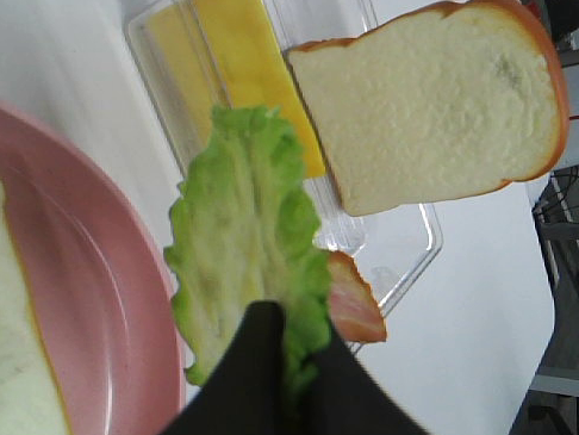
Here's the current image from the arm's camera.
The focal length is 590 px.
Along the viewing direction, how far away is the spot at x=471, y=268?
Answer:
51.1 cm, roughly.
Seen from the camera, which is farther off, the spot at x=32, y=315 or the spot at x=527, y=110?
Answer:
My answer is the spot at x=527, y=110.
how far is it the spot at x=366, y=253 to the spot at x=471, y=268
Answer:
It comes to 17.6 cm.
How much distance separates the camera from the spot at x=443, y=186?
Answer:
That's 31.8 cm.
